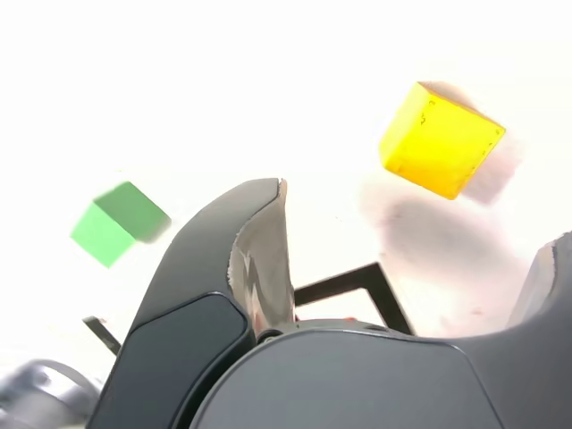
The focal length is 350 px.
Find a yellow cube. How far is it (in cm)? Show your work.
Pixel: (435, 142)
Endpoints: (418, 184), (458, 105)
Size in pixels = sqrt((458 - 418)^2 + (184 - 105)^2) = 89 px
Real size: about 4.0 cm
Distance = focal length * real size / size in pixels = 350 * 4.0 / 89 = 15.7 cm
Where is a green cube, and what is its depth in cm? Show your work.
Pixel: (121, 218)
Endpoints: (90, 254), (147, 197)
Size in pixels = sqrt((147 - 90)^2 + (254 - 197)^2) = 81 px
Real size: about 5.4 cm
Distance = focal length * real size / size in pixels = 350 * 5.4 / 81 = 23.3 cm
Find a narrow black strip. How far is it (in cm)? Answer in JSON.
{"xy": [92, 322], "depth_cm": 33.8}
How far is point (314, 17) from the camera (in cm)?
18.4
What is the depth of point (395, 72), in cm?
18.8
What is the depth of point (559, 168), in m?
0.195
